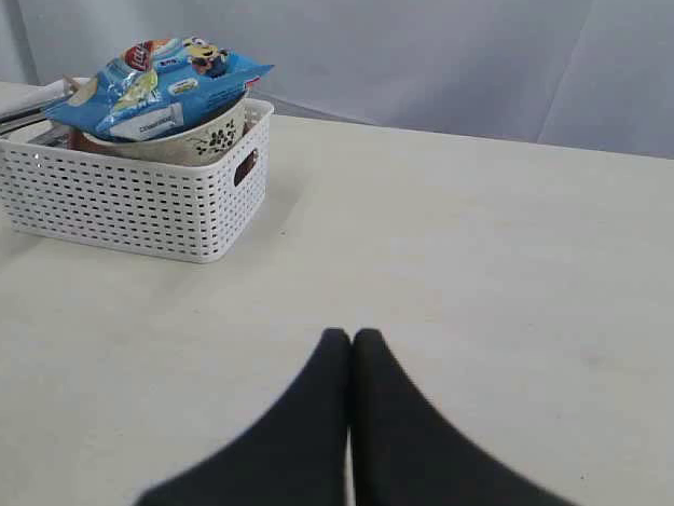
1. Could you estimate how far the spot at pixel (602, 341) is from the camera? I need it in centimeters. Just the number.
38.0
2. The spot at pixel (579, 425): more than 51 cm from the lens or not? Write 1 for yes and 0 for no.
0
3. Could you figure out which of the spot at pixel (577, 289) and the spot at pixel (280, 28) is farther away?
spot at pixel (280, 28)
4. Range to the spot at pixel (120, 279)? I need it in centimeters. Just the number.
42.2
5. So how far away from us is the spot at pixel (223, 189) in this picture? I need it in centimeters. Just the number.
41.8
